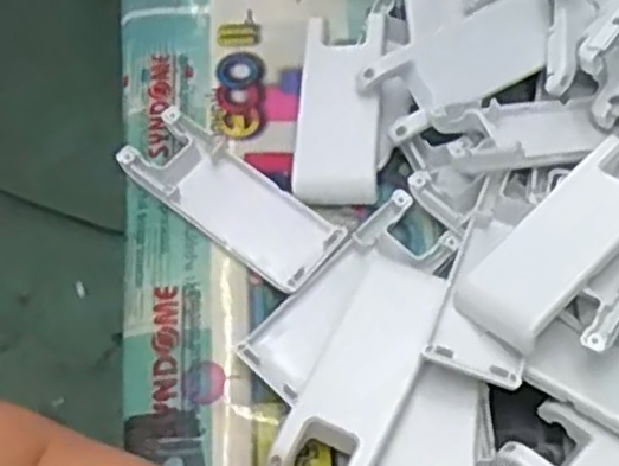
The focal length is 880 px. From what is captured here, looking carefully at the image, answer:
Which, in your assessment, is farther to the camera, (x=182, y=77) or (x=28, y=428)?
(x=182, y=77)

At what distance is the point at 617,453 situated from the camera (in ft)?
1.06

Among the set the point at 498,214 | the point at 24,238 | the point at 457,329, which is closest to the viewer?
the point at 457,329

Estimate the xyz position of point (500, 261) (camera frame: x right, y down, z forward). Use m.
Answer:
(0.076, 0.011, 0.350)

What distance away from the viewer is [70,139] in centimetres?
137.2

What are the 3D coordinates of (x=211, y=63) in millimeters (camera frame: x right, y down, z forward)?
(-49, -85, 445)

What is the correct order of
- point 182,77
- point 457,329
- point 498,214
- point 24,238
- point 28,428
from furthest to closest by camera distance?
point 24,238 > point 182,77 > point 498,214 > point 457,329 > point 28,428

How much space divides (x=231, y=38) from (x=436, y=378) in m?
0.21

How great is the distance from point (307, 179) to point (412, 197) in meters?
0.05

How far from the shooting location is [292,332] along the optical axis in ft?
1.23

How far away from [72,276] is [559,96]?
93.1 cm

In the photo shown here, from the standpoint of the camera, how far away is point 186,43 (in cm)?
45.2

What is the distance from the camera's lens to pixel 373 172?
406mm

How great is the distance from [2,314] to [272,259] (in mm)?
915

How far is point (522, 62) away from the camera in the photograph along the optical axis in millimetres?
411

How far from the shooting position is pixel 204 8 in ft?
1.53

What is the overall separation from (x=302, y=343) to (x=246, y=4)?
0.20 metres

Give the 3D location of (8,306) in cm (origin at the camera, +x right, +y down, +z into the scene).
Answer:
(-41.4, 10.1, 120.9)

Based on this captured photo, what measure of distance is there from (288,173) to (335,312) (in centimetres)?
7.7

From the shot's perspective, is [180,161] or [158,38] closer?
[180,161]

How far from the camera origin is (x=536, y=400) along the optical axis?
1.151 feet

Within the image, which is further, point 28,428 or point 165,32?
point 165,32

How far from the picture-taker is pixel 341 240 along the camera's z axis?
387 millimetres
